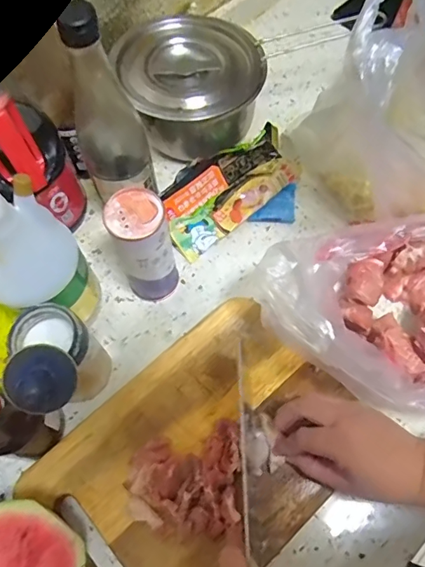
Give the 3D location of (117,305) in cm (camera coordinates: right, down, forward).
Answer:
(-10.6, 2.4, 52.3)

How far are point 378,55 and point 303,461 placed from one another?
0.32 m

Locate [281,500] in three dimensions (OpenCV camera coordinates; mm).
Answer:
(60, 190, 409)

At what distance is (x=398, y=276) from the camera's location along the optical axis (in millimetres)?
515

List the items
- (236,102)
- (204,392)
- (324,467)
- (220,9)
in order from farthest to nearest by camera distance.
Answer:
(220,9) → (236,102) → (204,392) → (324,467)

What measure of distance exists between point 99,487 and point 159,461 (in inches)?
2.45

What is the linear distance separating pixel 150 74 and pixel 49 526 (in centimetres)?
45.8

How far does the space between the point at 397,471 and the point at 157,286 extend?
0.29 metres

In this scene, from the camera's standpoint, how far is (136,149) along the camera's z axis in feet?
1.63

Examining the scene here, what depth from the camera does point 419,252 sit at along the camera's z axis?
1.644 ft

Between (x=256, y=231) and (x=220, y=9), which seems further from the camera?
(x=220, y=9)

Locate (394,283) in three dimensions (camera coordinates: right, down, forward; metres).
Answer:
(0.200, 0.000, 0.517)

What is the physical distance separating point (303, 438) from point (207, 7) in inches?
22.72

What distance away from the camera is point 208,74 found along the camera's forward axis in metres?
0.54

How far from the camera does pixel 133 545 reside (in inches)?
16.02

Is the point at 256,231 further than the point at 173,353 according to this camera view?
Yes

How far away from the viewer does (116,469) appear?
0.43 m

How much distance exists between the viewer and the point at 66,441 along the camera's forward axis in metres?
0.46

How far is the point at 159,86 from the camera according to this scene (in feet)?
1.72

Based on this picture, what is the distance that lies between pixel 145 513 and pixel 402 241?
1.188 ft

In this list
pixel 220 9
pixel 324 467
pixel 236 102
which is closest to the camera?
pixel 324 467

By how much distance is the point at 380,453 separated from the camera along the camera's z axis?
0.37 metres

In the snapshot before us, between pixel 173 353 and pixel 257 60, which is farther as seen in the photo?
pixel 257 60
